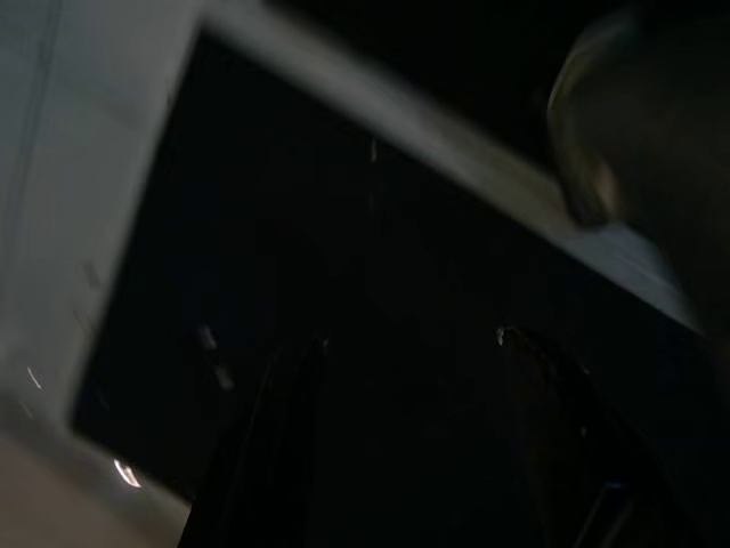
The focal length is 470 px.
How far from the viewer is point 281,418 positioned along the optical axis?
2.91 inches

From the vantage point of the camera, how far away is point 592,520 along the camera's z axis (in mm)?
69

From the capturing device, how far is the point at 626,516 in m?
0.063

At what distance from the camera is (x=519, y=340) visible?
3.79 inches

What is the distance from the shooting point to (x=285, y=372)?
0.273 feet

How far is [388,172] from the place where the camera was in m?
0.358

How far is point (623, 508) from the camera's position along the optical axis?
6.4cm
